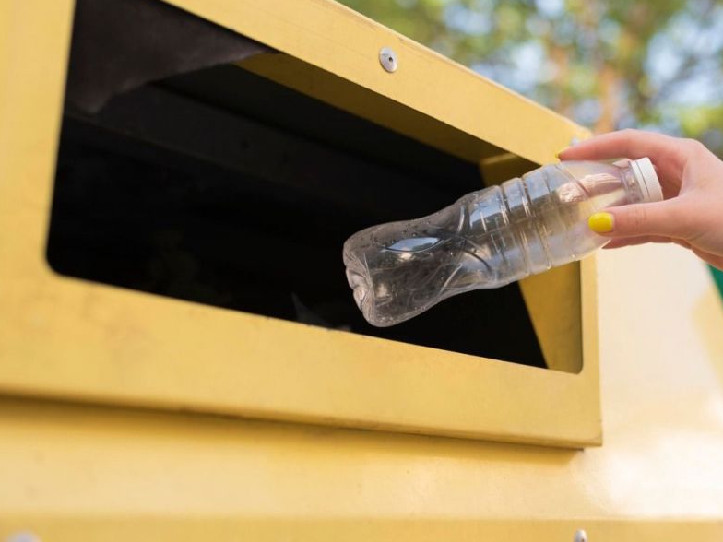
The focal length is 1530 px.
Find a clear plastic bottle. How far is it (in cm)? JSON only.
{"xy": [490, 235], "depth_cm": 96.9}
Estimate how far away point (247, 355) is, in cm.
73.4
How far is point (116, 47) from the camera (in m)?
0.740
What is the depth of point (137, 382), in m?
0.692
